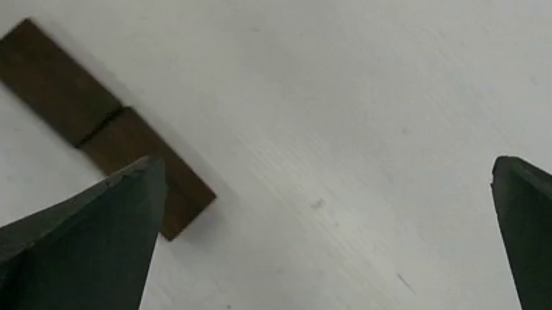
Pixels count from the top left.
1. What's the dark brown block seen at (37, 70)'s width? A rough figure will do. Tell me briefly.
Something like 3 cm.
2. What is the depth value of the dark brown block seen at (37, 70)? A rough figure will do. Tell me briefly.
Around 24 cm.
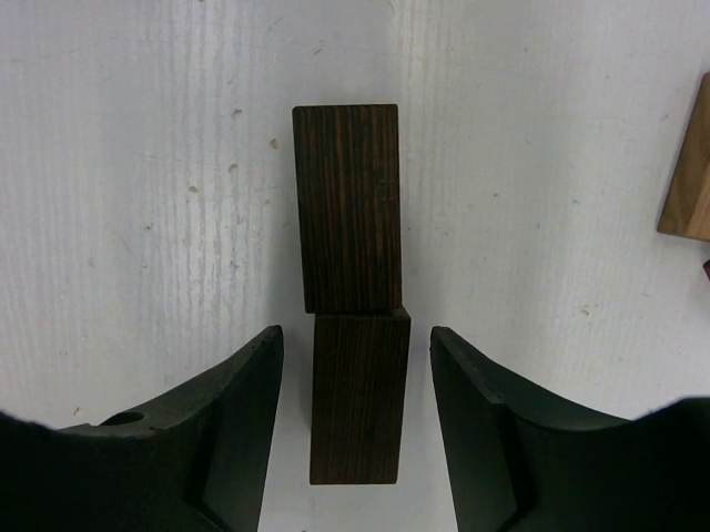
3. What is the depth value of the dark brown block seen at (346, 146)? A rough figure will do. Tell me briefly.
Around 11 cm.
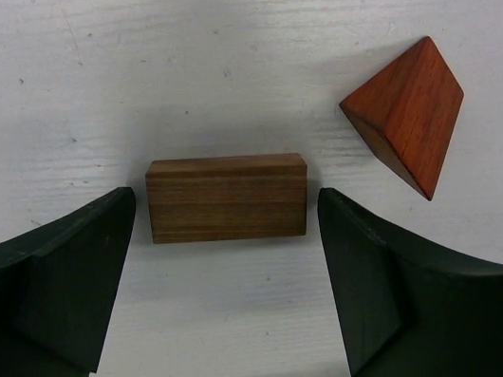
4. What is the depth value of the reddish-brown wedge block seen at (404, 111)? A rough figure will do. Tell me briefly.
Around 12 cm.
